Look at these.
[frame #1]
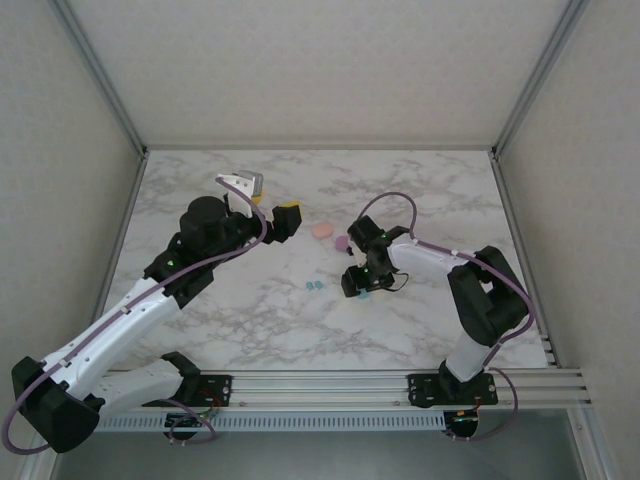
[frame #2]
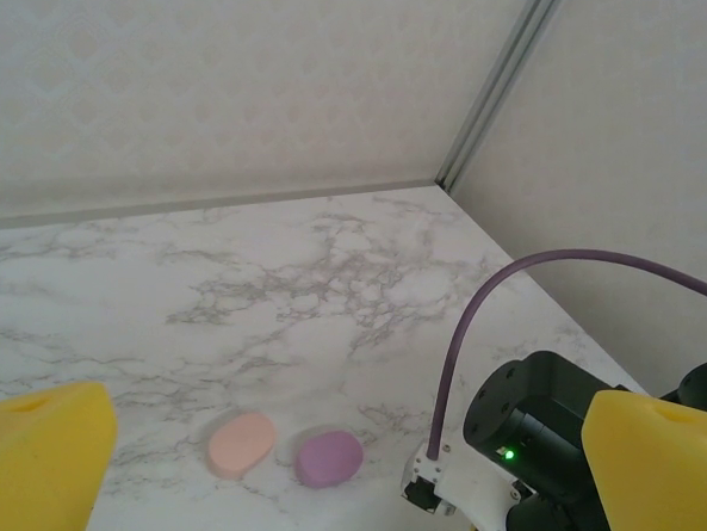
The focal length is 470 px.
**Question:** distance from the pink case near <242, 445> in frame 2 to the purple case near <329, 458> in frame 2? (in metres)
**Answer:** Around 0.075 meters

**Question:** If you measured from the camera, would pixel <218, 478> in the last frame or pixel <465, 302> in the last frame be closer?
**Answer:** Pixel <218, 478> in the last frame

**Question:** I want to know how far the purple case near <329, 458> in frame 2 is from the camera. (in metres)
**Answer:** Around 0.400 meters

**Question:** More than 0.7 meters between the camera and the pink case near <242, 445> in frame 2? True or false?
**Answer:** False

